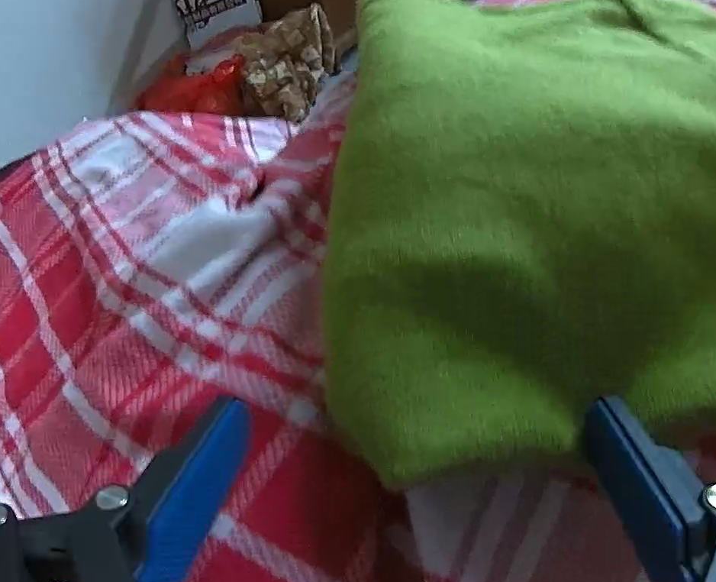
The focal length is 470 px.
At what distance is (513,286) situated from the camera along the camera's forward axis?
102mm

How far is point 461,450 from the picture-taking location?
0.092 metres

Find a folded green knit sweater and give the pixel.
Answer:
(548, 211)

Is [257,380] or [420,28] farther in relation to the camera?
[420,28]

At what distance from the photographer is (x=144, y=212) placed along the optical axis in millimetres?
200

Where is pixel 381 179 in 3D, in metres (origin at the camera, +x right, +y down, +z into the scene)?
(0.006, -0.030, 0.123)

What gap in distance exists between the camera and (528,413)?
0.094 metres

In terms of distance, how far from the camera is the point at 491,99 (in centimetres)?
12.7

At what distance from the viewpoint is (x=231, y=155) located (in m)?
0.223

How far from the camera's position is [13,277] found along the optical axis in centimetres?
21.0

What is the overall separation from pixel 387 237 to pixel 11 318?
0.207 m

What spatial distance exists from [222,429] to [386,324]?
0.045 meters

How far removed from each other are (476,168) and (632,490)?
85 mm

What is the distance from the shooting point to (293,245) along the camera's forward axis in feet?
0.548

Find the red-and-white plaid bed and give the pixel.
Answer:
[120,319]

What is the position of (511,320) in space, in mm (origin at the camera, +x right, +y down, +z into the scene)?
(34, 7, 101)

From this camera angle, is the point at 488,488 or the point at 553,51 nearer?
the point at 488,488

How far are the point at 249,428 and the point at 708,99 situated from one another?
0.578 feet

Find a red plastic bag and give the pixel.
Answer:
(197, 90)

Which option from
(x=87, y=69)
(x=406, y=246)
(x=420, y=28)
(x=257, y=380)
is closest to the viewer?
(x=406, y=246)
